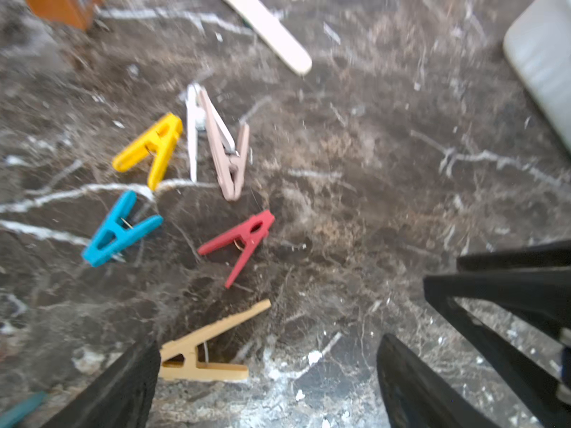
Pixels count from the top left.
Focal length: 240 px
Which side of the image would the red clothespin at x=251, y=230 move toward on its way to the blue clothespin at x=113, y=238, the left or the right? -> Left.
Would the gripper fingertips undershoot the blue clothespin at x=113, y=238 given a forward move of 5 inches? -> Nope.
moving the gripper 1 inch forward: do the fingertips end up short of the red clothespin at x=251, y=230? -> Yep.
